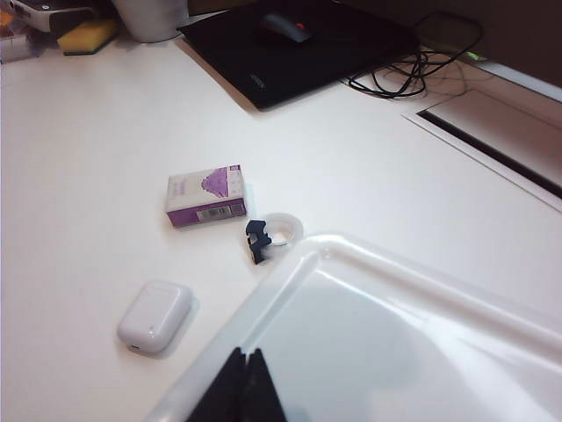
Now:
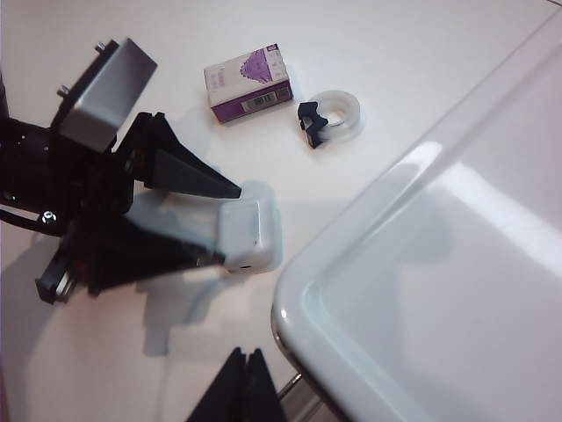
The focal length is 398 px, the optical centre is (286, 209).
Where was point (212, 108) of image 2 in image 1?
[168, 213]
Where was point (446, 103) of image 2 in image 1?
[381, 239]
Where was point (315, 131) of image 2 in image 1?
[258, 248]
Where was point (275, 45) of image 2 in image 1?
[238, 165]
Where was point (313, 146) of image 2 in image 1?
[256, 262]
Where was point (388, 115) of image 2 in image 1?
[329, 242]
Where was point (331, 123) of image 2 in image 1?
[274, 243]
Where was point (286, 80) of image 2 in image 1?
[241, 198]
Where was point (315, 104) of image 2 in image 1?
[263, 223]
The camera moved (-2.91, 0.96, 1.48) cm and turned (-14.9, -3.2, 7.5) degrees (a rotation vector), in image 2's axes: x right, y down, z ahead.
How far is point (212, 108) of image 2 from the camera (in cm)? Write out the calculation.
In image 1: (168, 213)
Lens distortion: small
With the camera's turn undone = (168, 213) rotated by (14.9, 3.2, -7.5) degrees = (184, 123)
Parallax in x = 184 - 212 = -28 px
Pixels from centre = 184 - 286 = -102 px
Depth = (focal length × move right - pixels from centre × move ahead) / parallax = (398 × (-2.91) - (-102) × 1.48) / (-28) = (-1158.18 - (-150.96)) / (-28) = -1007.22 / (-28) = 36.0 cm
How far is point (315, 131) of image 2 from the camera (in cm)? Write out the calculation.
In image 1: (258, 248)
Lens distortion: small
With the camera's turn undone = (258, 248) rotated by (14.9, 3.2, -7.5) degrees = (279, 146)
Parallax in x = 279 - 315 = -36 px
Pixels from centre = 279 - 286 = -7 px
Depth = (focal length × move right - pixels from centre × move ahead) / parallax = (398 × (-2.91) - (-7) × 1.48) / (-36) = (-1158.18 - (-10.36)) / (-36) = -1147.82 / (-36) = 31.9 cm
